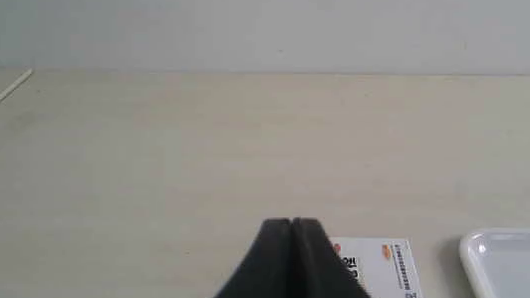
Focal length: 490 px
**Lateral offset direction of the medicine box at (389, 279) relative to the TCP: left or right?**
Right

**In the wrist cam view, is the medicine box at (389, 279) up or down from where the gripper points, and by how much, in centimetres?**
Down 16.1 centimetres

